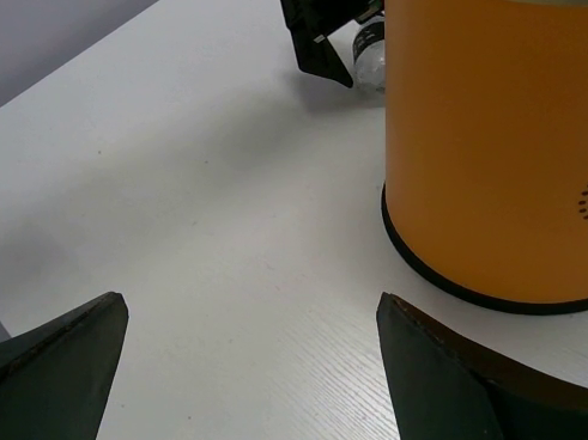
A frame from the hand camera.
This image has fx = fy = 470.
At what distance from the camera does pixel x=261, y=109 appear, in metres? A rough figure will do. about 0.59 metres
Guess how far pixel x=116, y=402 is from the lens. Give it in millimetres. about 371 millimetres
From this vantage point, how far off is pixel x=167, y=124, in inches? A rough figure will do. about 24 inches
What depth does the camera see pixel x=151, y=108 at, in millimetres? about 631 millimetres
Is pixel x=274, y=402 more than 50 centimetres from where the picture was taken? no
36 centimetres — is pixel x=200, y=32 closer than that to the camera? no
